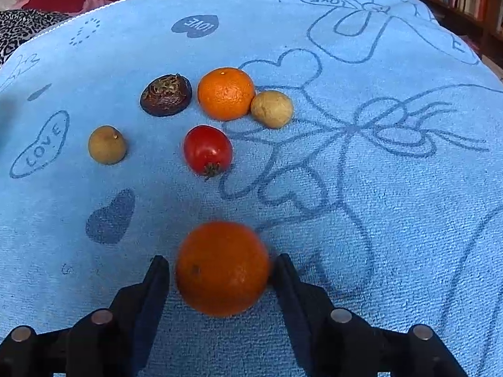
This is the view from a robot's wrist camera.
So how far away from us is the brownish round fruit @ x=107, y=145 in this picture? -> 0.175 m
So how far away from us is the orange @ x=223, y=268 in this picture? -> 0.099 m
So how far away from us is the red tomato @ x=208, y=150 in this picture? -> 0.151 m
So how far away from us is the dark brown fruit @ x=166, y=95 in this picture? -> 0.199 m
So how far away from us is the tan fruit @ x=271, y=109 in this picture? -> 0.170 m
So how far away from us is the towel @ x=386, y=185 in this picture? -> 0.140 m
